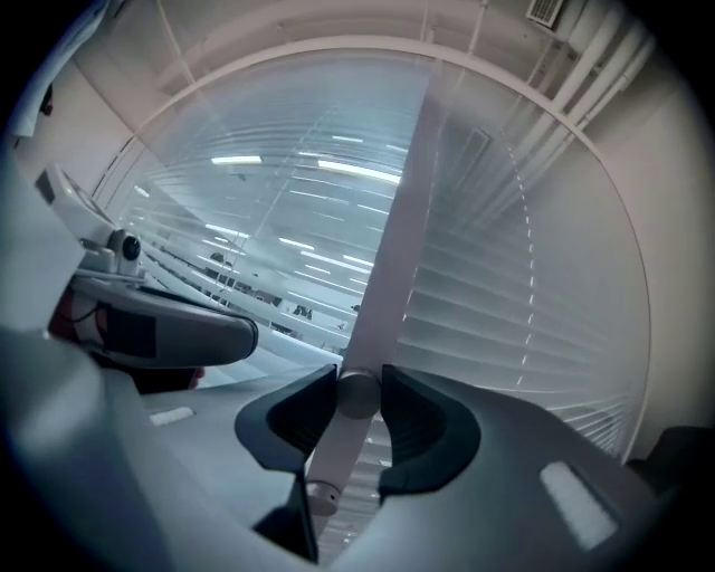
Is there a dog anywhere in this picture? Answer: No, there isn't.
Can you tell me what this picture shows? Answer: A fisheye view shows a gripper with two dark jaws in front of a window with blinds, a pale upright bar with round metal fittings, and a room with pipes along the ceiling.
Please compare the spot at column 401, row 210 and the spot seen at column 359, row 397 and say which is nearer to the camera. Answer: spot seen at column 359, row 397
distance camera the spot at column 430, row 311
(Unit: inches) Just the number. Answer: 5.6
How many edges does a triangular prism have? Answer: Nine edges
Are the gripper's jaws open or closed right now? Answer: The gripper looks partly open, with a gap between its two dark jaws.
